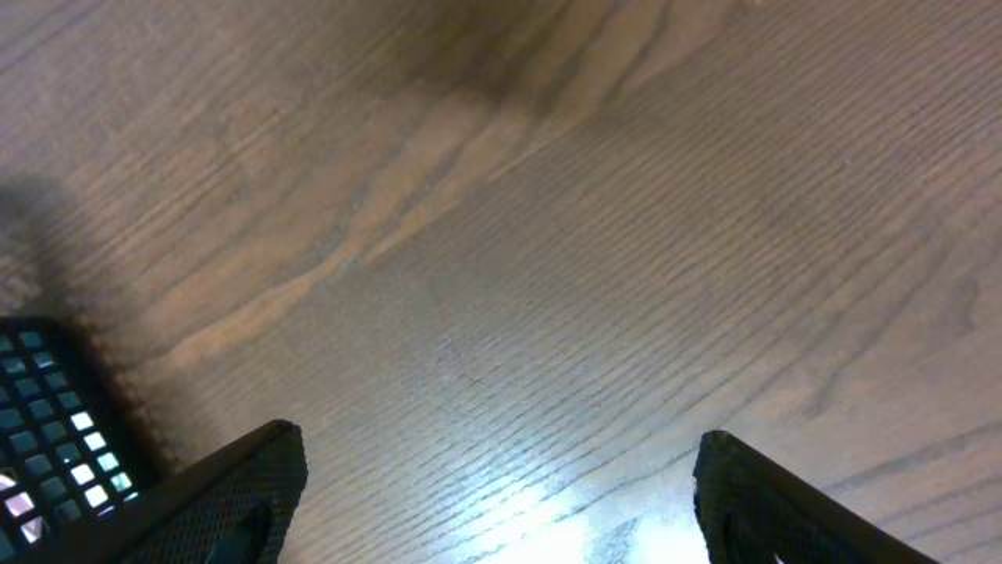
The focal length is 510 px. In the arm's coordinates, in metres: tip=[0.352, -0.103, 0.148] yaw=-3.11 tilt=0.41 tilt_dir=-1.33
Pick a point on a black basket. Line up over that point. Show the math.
Black basket: at (74, 461)
Going straight down, the gripper lands at: (527, 340)
Error right in the picture ≈ -0.213 m
Error up in the picture ≈ -0.056 m
Picture right, in the arm's axes = (cos(yaw), sin(yaw)) = (cos(-3.11), sin(-3.11)) = (-1.000, -0.032)
Picture up, in the arm's axes = (-sin(yaw), cos(yaw)) = (0.032, -1.000)
Move = error right × picture right + error up × picture up = -0.213 × (-1.000, -0.032) + (-0.056) × (0.032, -1.000) = (0.211, 0.063) m
Target = tip + move = (0.352, -0.103) + (0.211, 0.063) = (0.563, -0.040) m
Distance to move = √(0.211² + 0.063²) = 0.220 m
Lined up already (within 0.02 m)? 0.220 ≥ 0.02, so no
